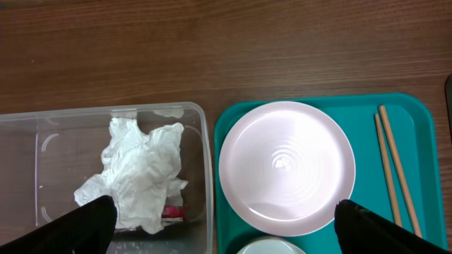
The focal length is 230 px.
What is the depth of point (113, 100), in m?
0.376
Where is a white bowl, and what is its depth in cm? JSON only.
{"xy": [287, 159], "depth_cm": 33.8}
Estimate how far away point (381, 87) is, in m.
0.340
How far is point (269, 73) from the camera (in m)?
0.356
